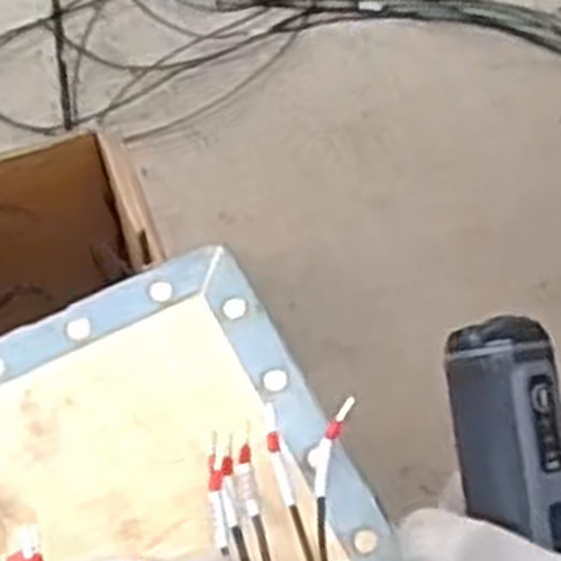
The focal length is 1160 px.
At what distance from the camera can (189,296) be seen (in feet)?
1.73

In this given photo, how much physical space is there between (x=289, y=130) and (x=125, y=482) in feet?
2.08

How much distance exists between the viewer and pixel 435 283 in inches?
39.56

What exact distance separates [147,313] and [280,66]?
0.62 metres

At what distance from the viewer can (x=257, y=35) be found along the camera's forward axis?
112.2cm

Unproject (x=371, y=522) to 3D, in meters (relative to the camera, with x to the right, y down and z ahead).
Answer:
(0.037, 0.099, 0.472)

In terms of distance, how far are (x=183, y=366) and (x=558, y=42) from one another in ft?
2.47

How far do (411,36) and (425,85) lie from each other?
0.198ft

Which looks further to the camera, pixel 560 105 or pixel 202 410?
pixel 560 105

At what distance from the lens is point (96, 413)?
500mm

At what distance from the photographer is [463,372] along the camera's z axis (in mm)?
367

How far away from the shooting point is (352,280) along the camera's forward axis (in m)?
1.01

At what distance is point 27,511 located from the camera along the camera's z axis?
0.48 m

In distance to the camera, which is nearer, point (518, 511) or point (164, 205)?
point (518, 511)

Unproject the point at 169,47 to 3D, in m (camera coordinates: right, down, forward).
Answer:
(-0.106, -0.224, 1.118)

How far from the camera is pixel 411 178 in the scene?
105.7 centimetres

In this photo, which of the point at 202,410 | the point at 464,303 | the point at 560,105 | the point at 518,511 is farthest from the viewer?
the point at 560,105

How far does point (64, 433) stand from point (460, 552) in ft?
0.69

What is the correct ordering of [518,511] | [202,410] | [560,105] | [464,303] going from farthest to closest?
[560,105], [464,303], [202,410], [518,511]

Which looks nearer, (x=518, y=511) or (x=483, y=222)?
(x=518, y=511)

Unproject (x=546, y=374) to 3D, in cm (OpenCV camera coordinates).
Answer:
(8.4, 3.0, 36.2)

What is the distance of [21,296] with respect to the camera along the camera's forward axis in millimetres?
775

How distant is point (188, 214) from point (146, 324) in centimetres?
52.0
